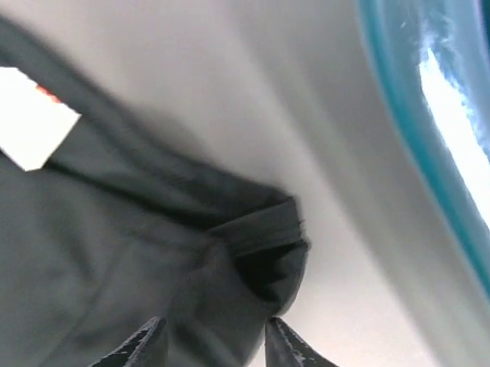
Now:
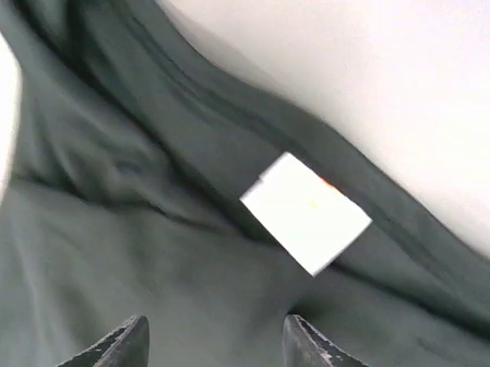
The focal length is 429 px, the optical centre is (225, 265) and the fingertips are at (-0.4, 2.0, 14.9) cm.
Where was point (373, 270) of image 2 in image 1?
[82, 167]
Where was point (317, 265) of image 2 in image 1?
[34, 165]
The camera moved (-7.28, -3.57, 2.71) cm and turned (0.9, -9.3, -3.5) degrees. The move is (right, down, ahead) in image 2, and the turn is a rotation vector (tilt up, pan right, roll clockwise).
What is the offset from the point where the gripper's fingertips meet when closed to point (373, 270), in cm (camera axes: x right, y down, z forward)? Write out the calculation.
In image 1: (82, 167)
Lens distortion: small
With the camera's turn undone = (82, 167) rotated by (-0.9, 9.3, 3.5) degrees = (162, 172)
Parallax in x = 162 − 373 = -211 px
Pixels from centre = 162 − 225 = -63 px
Depth = (focal length × move right − pixels from centre × move ahead) ÷ parallax = (429 × (-7.28) − (-63) × 2.71) ÷ (-211) = (-3123.12 − (-170.73)) ÷ (-211) = -2952.39 ÷ (-211) = 14.0 cm
Right of the camera = (x − centre x) × depth ÷ focal length = (373 − 225) × 14.0 ÷ 429 = 4.8 cm
Down from the camera = (y − centre y) × depth ÷ focal length = (270 − 265) × 14.0 ÷ 429 = 0.2 cm
Offset = (right, down, depth) − fingertips = (4.8, 0.2, 14.0) − (-0.4, 2.0, 14.9) = (5.2, -1.8, -0.9) cm
Would the fingertips close on that exact spot? no
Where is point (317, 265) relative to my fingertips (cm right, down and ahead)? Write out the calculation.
In image 1: (34, 165)
Lens distortion: small
With the camera's turn undone = (34, 165) rotated by (-0.9, 9.3, 3.5) degrees = (119, 169)
Parallax in x = 119 − 317 = -198 px
Pixels from centre = 119 − 225 = -106 px
Depth = (focal length × move right − pixels from centre × move ahead) ÷ parallax = (429 × (-7.28) − (-106) × 2.71) ÷ (-198) = (-3123.12 − (-287.26)) ÷ (-198) = -2835.86 ÷ (-198) = 14.3 cm
Right of the camera = (x − centre x) × depth ÷ focal length = (317 − 225) × 14.3 ÷ 429 = 3.1 cm
Down from the camera = (y − centre y) × depth ÷ focal length = (265 − 265) × 14.3 ÷ 429 = 0.0 cm
Offset = (right, down, depth) − fingertips = (3.1, 0.0, 14.3) − (-0.4, 2.0, 14.9) = (3.5, -2.0, -0.6) cm
Would the fingertips close on that exact spot? no
